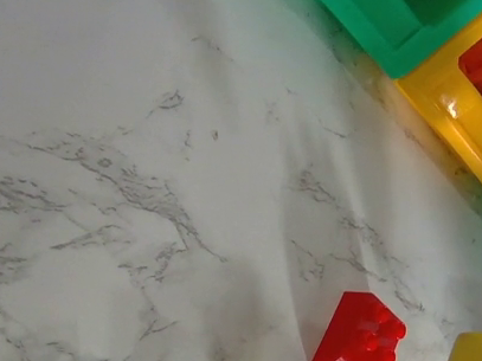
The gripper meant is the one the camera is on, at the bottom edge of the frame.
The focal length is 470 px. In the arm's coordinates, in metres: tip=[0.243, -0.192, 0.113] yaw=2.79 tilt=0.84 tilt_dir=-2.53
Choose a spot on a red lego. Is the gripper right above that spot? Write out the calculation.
Red lego: pixel (365, 332)
Where the gripper would land: (74, 313)
Error right in the picture: about 0.139 m
Error up in the picture: about -0.012 m
Picture right, in the arm's axes = (cos(yaw), sin(yaw)) = (cos(2.79), sin(2.79)) = (-0.939, 0.344)
Picture up, in the arm's axes = (-sin(yaw), cos(yaw)) = (-0.344, -0.939)
Move = error right * picture right + error up * picture up = 0.139 * (-0.939, 0.344) + (-0.012) * (-0.344, -0.939) = (-0.126, 0.059) m
Goal = tip + move = (0.243, -0.192) + (-0.126, 0.059) = (0.117, -0.133) m
Distance to move = sqrt((-0.126)^2 + 0.059^2) = 0.139 m
Lined up (within 0.02 m)? 0.139 >= 0.02, so no
